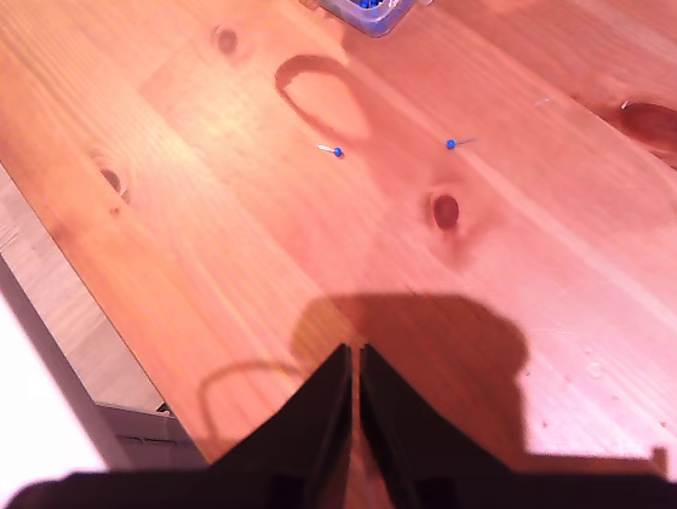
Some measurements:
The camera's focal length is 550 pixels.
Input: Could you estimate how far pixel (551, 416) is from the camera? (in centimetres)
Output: ~20.8 cm
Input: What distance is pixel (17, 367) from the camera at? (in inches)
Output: ~10.7 in
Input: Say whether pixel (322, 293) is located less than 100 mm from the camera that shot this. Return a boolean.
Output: false
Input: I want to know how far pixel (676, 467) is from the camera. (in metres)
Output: ~0.193 m
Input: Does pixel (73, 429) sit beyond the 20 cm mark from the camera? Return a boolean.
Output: true
